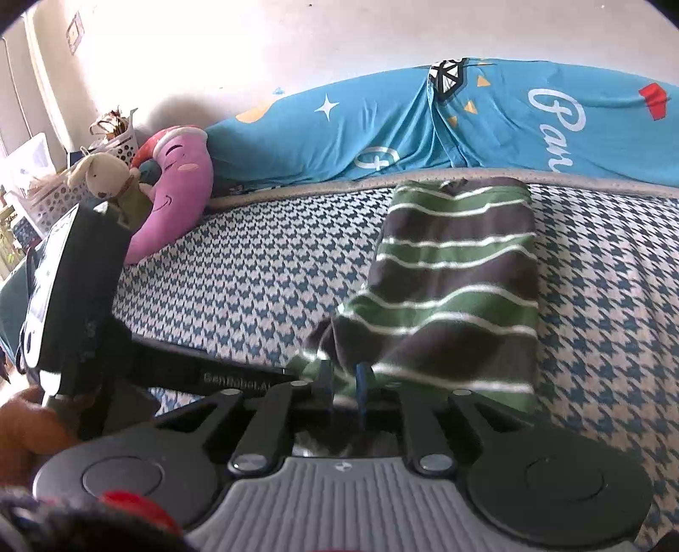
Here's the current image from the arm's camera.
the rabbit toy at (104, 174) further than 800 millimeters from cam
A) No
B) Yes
A
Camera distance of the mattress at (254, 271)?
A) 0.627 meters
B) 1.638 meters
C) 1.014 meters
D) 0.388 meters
D
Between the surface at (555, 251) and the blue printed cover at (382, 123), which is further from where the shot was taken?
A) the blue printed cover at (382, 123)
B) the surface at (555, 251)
A
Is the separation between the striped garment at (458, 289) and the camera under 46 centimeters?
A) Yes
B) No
A
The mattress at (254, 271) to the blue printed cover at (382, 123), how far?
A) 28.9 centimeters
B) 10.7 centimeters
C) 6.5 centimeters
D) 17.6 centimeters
A
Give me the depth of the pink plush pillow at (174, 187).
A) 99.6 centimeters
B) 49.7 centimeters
B
